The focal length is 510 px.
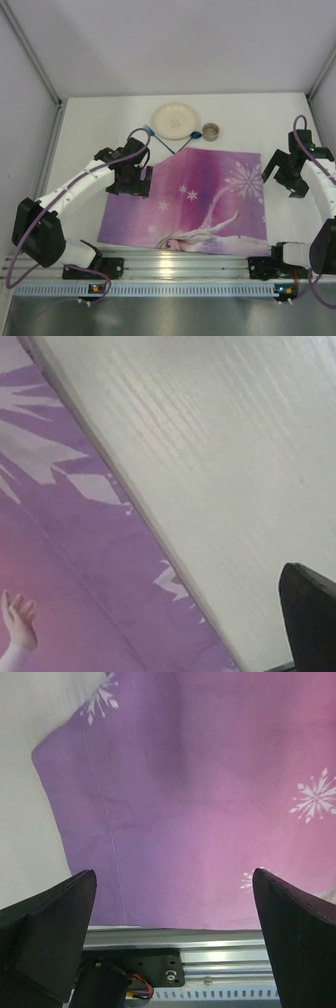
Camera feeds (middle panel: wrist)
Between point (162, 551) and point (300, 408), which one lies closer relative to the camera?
point (300, 408)

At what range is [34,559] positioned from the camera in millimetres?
263

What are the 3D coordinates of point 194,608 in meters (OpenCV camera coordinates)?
(0.015, 0.057, 0.280)

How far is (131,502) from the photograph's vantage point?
9.64 inches

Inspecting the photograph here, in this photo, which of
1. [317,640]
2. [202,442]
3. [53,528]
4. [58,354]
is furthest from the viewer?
[53,528]

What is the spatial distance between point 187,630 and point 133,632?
3.1 cm

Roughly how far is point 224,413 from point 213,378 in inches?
0.67

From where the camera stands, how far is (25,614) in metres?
0.28

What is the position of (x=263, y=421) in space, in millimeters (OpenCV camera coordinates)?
(41, -36, 222)

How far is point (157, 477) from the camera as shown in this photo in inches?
9.34

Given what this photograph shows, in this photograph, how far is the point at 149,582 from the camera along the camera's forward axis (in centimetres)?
27.1

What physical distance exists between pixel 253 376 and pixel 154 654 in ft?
0.57

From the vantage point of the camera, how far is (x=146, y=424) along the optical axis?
0.732ft

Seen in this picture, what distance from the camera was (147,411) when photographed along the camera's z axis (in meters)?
0.22

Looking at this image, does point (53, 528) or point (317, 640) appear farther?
point (53, 528)

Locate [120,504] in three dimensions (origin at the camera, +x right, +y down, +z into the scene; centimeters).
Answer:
(-2.3, 0.0, 24.5)

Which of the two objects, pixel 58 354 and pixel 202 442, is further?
pixel 202 442

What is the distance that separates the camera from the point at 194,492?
0.793 ft

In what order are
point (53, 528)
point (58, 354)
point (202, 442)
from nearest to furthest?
point (58, 354), point (202, 442), point (53, 528)

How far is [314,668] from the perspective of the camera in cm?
12.3

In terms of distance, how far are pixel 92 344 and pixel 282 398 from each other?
83 millimetres

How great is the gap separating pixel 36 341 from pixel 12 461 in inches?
2.29
